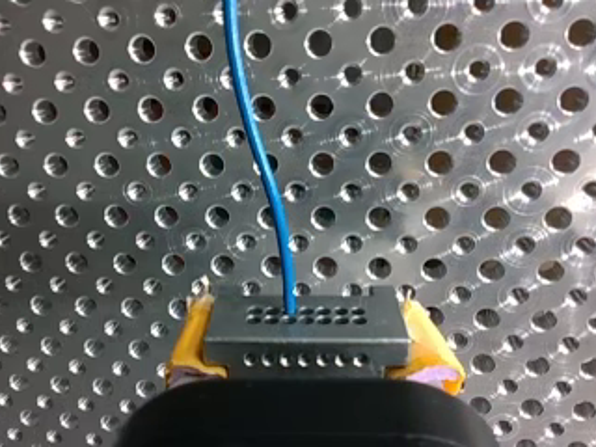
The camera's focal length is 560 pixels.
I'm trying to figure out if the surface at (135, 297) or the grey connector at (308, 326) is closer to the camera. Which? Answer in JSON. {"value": "grey connector at (308, 326)"}
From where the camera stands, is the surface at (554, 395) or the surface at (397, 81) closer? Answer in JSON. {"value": "surface at (397, 81)"}
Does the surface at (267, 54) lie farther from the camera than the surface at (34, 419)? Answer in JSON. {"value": false}
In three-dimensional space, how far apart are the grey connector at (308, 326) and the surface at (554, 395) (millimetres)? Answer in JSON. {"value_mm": 147}
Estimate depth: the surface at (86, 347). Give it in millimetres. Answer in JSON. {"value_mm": 241}
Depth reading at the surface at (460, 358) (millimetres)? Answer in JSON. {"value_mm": 218}
